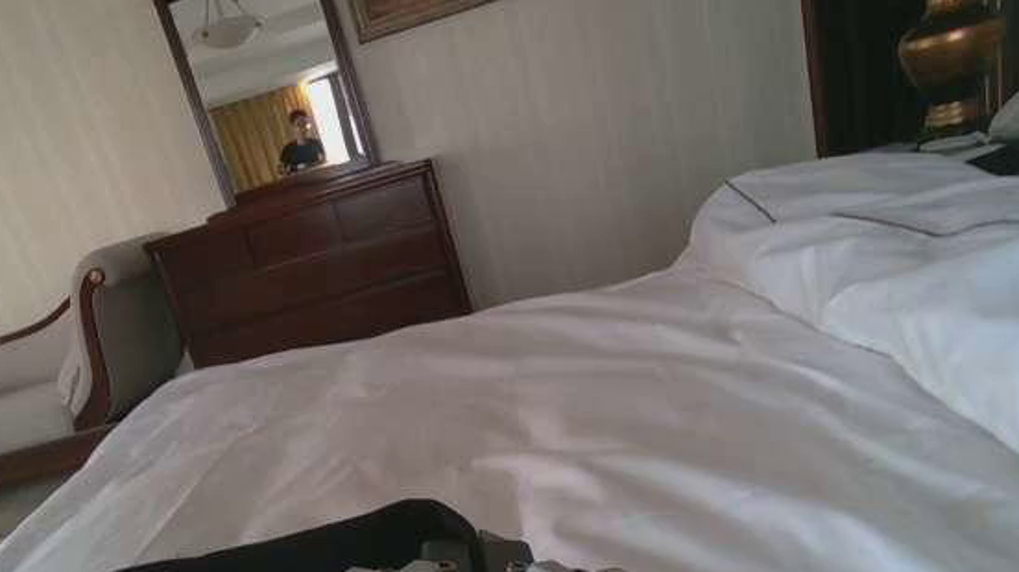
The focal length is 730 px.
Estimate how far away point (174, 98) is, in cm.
305.2
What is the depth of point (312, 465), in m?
0.82
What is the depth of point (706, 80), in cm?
296.0
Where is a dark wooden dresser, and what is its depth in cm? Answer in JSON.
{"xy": [318, 262], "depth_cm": 279.8}
